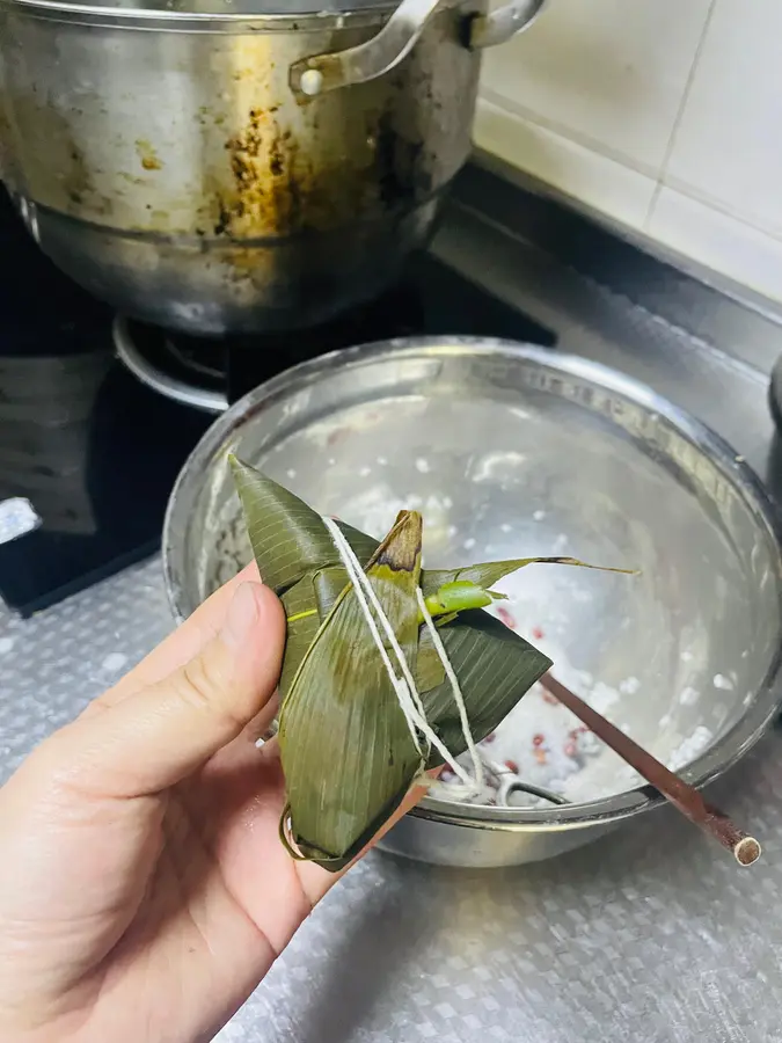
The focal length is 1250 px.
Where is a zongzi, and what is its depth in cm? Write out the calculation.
Position in the image: (377, 665)
Endpoints: (356, 530), (391, 815)
Apparent span = sqrt((391 - 356)**2 + (815 - 530)**2) = 287 px
True span ~ 7.3 cm
Depth = focal length * true span / apparent span = 1250 * 7.3 / 287 = 31.8 cm
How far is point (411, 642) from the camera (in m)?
0.318
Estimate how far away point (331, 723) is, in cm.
31.6
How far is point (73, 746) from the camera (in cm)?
32.6
